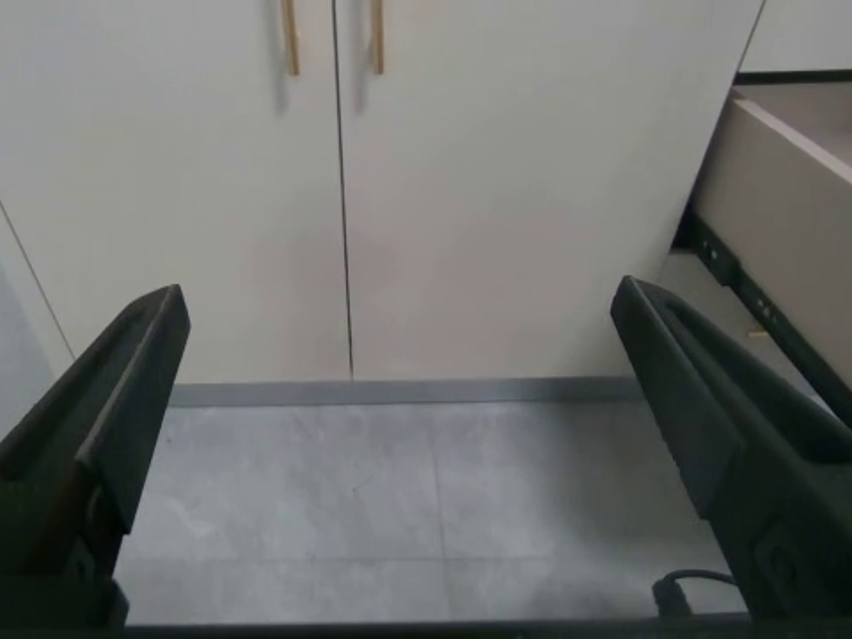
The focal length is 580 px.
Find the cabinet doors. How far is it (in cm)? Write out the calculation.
Position in the image: (504, 160)
Edges: (345, 189), (687, 189)
Size in the image = 687 - 345 = 342 px
Real size ≈ 41.3 cm
Distance = focal length · real size / size in the image = 580 · 41.3 / 342 = 70.0 cm
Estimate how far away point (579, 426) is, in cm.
97.0
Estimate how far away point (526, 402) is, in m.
1.014
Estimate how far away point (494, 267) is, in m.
0.763
